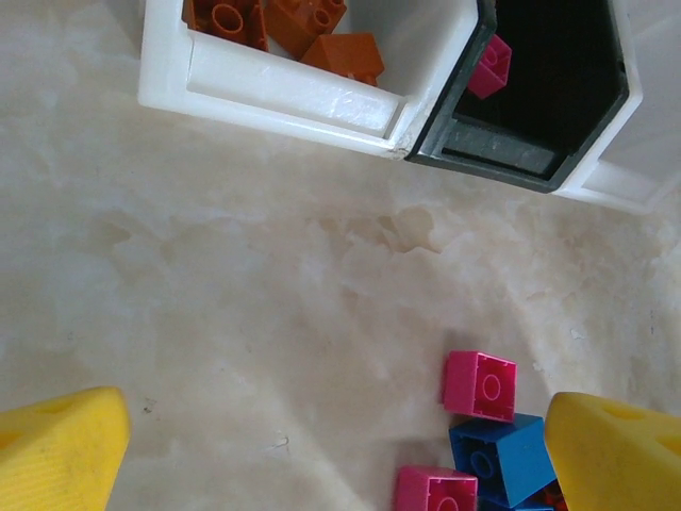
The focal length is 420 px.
Centering the tool tip on the blue brick at (507, 455) calls for a sideways translation of 8 centimeters to the right.
Relative to the camera, the blue brick at (507, 455) sits at a depth of 20 centimeters.
For the fingers to point right at the blue brick at (507, 455), the wrist-cam view says move down.
In this image, the pink brick at (479, 385) sits on the gripper's right.
The pink brick at (479, 385) lies ahead of the gripper tips, along the gripper axis, by 10 centimeters.
